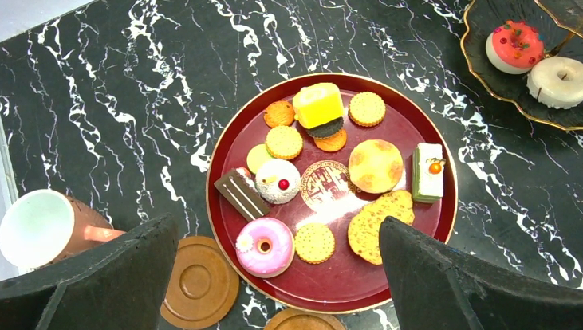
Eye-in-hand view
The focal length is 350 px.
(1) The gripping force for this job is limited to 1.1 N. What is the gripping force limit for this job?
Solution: The gripping force is limited to 1.1 N.
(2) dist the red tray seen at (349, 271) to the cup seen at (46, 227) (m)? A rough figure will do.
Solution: 0.34 meters.
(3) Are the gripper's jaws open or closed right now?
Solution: Open
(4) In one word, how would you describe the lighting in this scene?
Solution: Bright
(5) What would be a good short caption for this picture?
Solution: Assorted sweet treats on a red tray
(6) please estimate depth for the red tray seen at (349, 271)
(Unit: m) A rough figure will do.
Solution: 0.40 meters.
